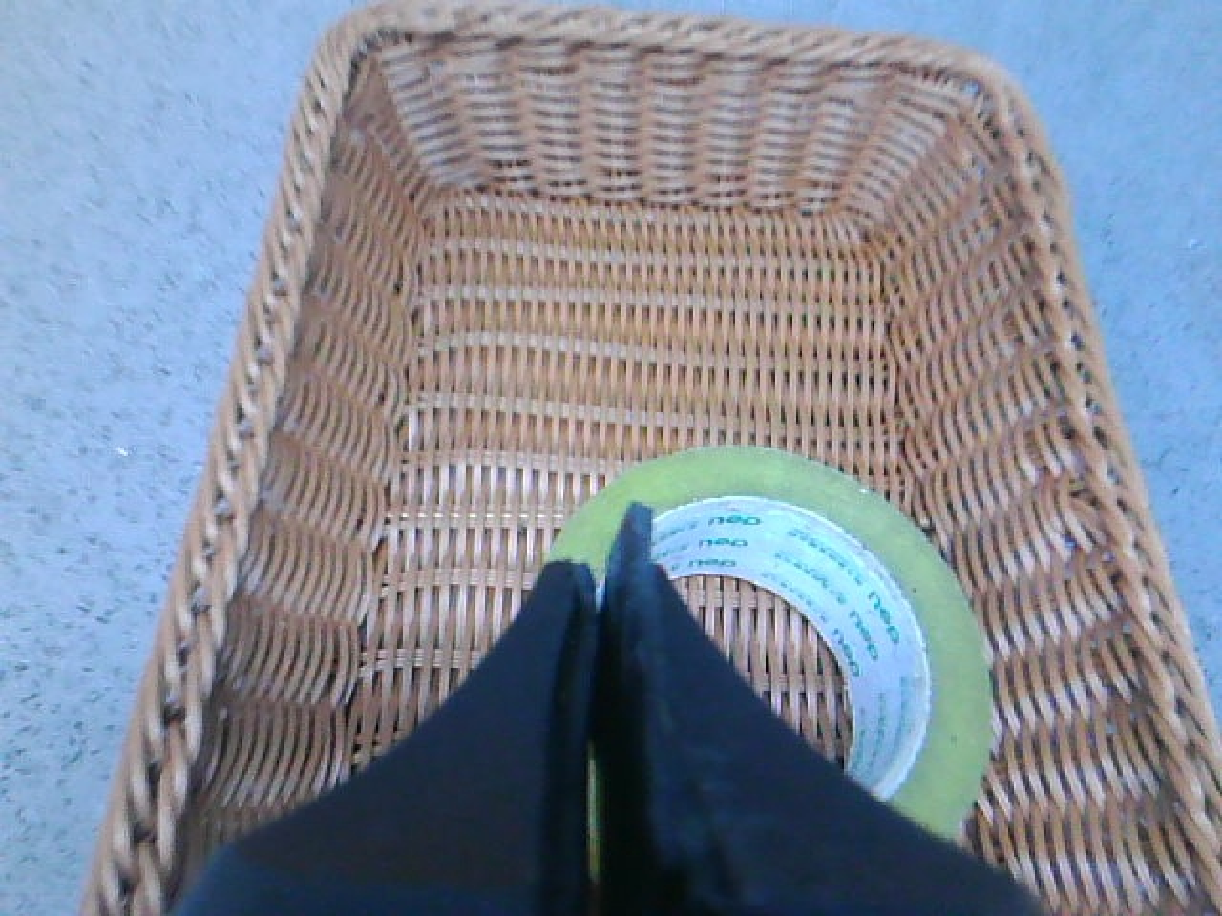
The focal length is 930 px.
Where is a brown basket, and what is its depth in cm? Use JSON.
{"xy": [579, 243], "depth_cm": 34.6}
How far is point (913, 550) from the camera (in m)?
0.23
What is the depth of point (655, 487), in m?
0.24
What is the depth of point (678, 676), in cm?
8.8
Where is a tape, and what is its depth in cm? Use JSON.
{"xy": [774, 520], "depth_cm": 24.3}
